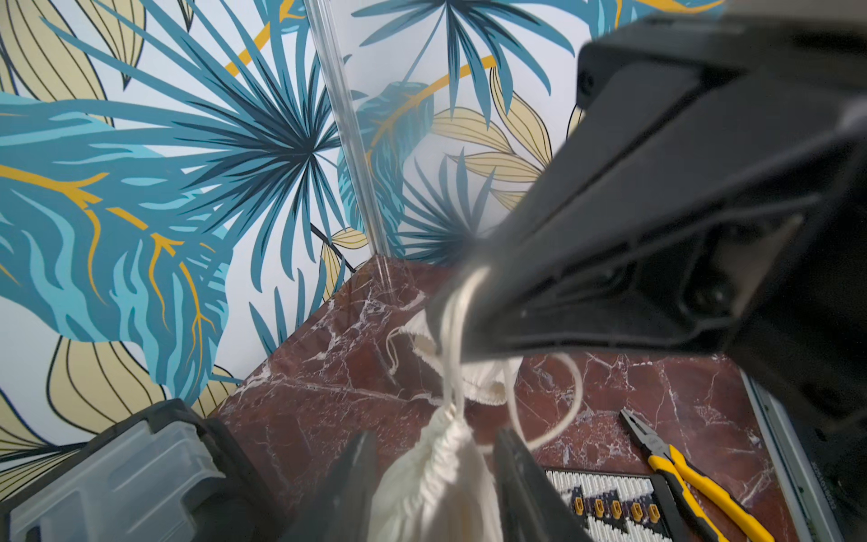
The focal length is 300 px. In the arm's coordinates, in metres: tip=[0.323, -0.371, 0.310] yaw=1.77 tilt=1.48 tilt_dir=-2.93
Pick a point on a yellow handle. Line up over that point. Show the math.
Yellow handle: pixel (720, 501)
Going straight down, the gripper lands at: (434, 448)
Offset right in the image ≈ 0.257 m
Offset up in the image ≈ 0.088 m, after correcting for the viewing angle (in raw pixels, the point is below the landing spot)
Image right, in the arm's axes = (cos(yaw), sin(yaw)) = (cos(1.77), sin(1.77)) = (-0.198, 0.980)
Image up, in the arm's axes = (-sin(yaw), cos(yaw)) = (-0.980, -0.198)
Move = offset right · image right + offset up · image up = 0.257 · (-0.198, 0.980) + 0.088 · (-0.980, -0.198) = (-0.137, 0.234) m
Goal = tip + move = (0.323, -0.371) + (-0.137, 0.234) = (0.186, -0.137) m
Distance to move = √((-0.137)² + 0.234²) = 0.271 m
Already lined up (within 0.02 m)? 0.271 ≥ 0.02, so no
